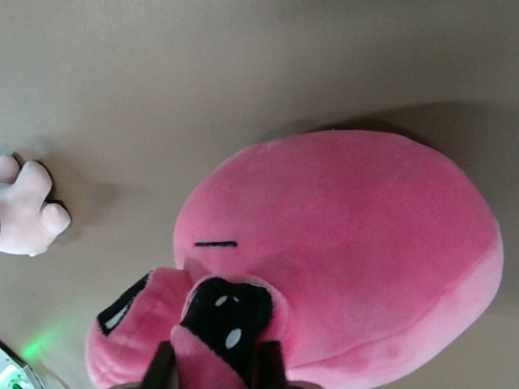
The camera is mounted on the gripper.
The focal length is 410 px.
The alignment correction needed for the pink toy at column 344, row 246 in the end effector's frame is 5.5cm to the right and 4.3cm up.
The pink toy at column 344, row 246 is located 7.3cm from the end effector's fingertips.
